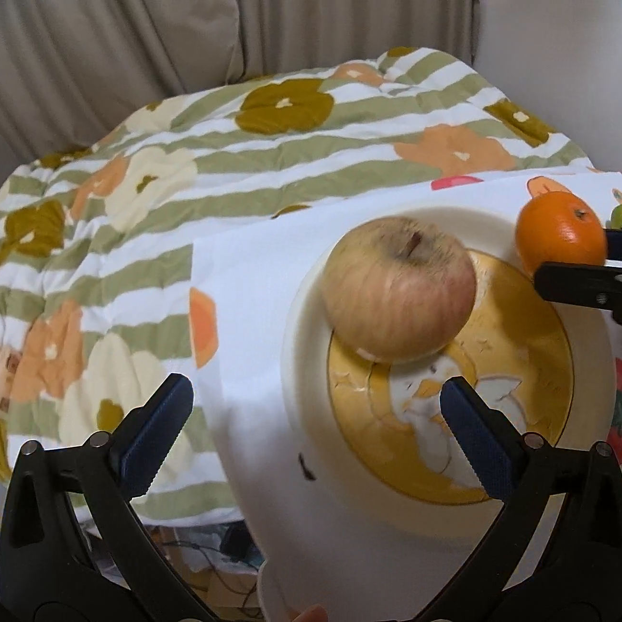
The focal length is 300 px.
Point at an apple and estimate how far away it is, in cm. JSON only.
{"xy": [397, 288], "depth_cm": 10.9}
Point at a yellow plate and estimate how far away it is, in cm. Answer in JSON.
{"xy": [379, 446], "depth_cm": 13.2}
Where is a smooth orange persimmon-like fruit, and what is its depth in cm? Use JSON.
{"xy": [557, 227], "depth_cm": 10.3}
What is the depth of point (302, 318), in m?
0.145
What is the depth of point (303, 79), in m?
0.670
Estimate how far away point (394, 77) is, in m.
0.808
